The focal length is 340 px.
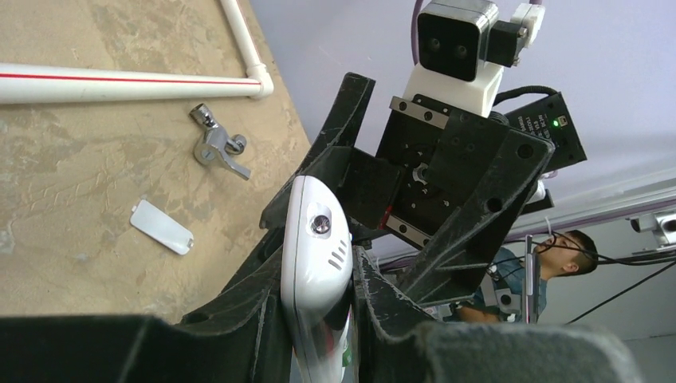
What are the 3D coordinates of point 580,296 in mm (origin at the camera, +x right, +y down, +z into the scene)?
(1588, 681, 2265)

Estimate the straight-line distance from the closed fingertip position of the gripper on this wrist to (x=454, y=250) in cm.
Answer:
7.5

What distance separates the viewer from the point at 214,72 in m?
0.462

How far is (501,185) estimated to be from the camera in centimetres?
17.8

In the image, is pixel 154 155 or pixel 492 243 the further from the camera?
pixel 154 155

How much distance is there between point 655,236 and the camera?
679 mm

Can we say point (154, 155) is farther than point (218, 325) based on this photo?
Yes

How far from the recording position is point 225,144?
1.295 ft

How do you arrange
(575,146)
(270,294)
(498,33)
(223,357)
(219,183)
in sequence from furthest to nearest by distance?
(219,183), (575,146), (498,33), (270,294), (223,357)

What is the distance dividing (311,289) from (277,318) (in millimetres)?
12

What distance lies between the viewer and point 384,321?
7.1 cm

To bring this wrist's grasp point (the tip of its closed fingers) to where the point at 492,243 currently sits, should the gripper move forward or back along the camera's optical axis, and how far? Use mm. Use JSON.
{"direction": "forward", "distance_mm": 47}

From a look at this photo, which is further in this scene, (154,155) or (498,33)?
(154,155)

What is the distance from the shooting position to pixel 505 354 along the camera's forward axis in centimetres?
3.1

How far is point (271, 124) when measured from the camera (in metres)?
0.580

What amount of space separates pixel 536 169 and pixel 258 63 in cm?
47.3

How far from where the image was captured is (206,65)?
451mm

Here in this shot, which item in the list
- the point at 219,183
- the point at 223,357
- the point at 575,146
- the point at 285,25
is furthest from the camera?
the point at 285,25

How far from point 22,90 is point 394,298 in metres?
0.269

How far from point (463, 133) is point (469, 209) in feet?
0.171

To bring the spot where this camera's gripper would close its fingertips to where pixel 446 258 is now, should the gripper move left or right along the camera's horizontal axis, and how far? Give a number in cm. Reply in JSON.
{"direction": "right", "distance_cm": 6.2}

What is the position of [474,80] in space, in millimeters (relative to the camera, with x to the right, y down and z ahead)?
(82, -70, 212)

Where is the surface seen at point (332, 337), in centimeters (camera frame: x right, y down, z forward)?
(-0.3, 4.5, 10.8)

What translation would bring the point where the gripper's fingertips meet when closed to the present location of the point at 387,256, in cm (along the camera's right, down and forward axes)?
(11.8, 12.9, 69.8)

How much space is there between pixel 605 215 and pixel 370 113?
0.528 meters

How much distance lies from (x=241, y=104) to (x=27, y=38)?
10.69 inches

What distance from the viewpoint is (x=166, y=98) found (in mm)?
362
